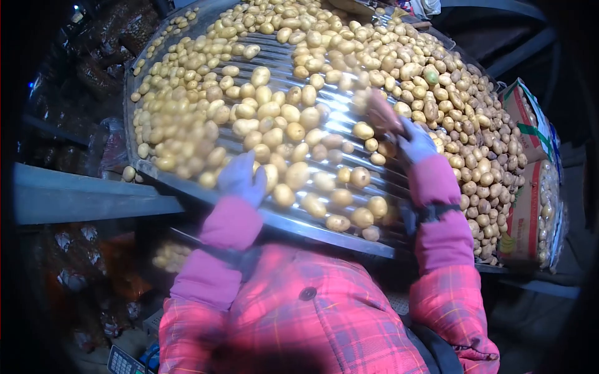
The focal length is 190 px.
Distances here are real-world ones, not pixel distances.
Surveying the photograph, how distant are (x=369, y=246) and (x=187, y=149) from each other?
471mm

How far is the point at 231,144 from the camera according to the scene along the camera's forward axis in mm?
437

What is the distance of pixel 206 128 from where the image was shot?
0.400 meters

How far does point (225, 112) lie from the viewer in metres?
0.402

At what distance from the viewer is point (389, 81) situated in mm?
454

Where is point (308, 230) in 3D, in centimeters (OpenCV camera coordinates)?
(0.4, 9.0, 38.4)

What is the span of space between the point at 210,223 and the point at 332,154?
0.290 m

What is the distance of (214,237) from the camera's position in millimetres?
280

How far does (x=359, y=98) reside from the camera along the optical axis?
41.9 cm

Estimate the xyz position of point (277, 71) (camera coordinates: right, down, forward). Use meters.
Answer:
(-0.082, -0.325, 0.469)

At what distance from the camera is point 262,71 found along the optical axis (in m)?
0.424

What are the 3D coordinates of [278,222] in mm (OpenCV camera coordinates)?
(-58, 76, 390)

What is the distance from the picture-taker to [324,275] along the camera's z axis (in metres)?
0.212

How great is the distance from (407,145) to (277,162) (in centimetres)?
27.5

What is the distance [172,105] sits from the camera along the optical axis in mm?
382
